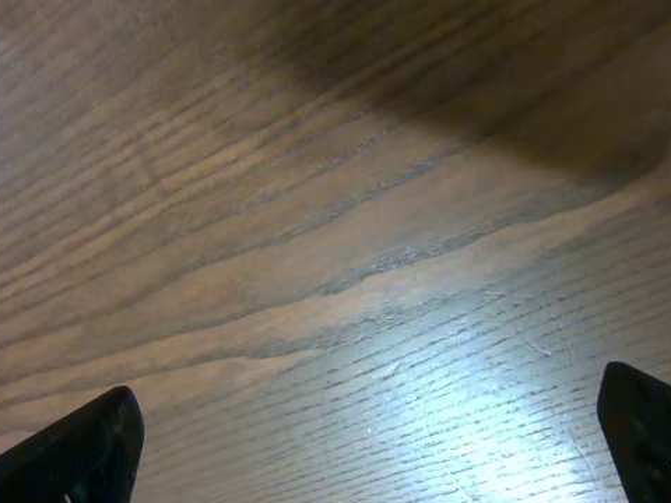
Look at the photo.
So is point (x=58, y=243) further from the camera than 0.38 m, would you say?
No

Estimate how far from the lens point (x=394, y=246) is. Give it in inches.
6.6 in

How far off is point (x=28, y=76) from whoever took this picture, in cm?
19.0 cm

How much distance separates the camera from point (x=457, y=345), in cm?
17.0 cm

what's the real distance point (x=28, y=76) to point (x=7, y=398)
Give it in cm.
15.7 cm

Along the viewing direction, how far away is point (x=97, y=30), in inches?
7.0 in

